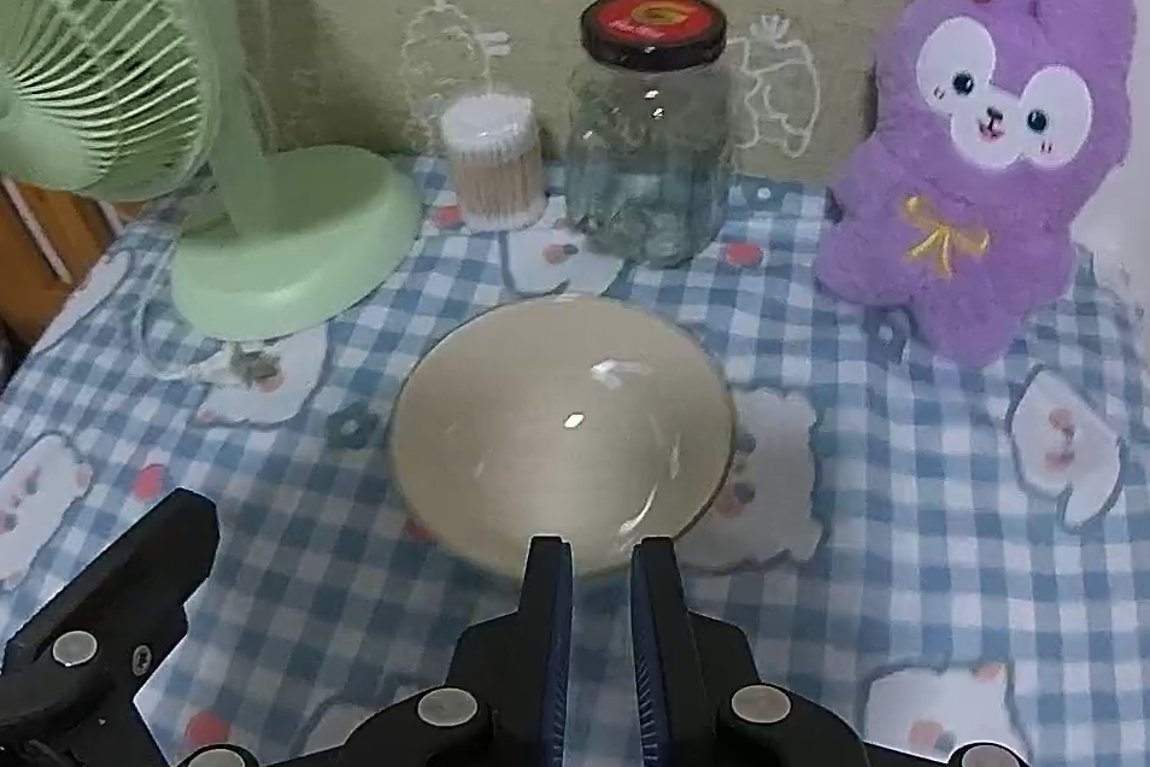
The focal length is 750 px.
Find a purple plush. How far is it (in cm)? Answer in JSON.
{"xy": [999, 103], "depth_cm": 29.1}
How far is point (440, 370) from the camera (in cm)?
29.5
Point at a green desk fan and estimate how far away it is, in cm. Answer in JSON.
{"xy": [62, 10], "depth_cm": 19.2}
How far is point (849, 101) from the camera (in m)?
0.404
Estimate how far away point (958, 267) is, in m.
0.329
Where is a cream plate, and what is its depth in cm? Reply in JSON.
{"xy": [578, 419], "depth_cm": 31.6}
